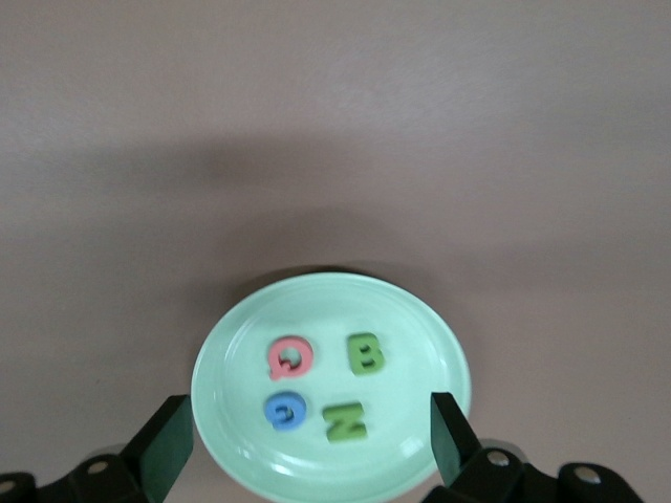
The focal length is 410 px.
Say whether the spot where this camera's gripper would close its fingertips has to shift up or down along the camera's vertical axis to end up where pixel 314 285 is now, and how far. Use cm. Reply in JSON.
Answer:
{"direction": "up", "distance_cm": 3.8}

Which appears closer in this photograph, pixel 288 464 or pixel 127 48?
pixel 127 48

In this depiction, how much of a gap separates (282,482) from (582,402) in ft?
0.812

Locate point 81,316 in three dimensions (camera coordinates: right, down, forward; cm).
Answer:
(-18.7, 4.6, 29.2)

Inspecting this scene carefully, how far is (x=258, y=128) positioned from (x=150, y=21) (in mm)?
87

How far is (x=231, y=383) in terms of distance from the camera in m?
0.302

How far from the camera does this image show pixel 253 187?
26.9 cm

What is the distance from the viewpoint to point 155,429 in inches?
4.83

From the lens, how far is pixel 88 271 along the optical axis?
283 mm

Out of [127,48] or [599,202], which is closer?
[127,48]

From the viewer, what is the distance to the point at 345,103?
256mm

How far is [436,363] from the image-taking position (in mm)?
299

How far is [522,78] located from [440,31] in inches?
2.34

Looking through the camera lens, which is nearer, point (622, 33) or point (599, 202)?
point (622, 33)

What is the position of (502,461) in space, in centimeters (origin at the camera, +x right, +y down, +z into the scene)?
(4.1, 5.2, 10.1)

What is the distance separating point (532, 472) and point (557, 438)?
278 mm

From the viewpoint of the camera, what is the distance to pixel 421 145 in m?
0.264

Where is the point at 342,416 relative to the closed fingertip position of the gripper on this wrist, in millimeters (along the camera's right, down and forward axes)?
(14, 65, 146)

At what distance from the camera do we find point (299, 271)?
0.287m

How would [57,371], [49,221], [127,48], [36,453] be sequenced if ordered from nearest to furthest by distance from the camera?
[127,48] → [49,221] → [57,371] → [36,453]

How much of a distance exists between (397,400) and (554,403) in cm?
12.7

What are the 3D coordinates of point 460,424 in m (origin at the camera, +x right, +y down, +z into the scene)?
(0.037, 0.052, 0.122)

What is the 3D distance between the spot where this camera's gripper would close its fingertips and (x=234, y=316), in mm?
123

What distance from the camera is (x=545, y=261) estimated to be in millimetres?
288

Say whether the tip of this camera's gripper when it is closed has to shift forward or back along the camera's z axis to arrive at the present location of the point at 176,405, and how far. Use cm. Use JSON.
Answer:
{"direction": "back", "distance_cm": 2.7}

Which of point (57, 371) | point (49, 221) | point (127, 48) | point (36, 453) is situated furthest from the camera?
point (36, 453)

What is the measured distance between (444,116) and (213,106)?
147 mm
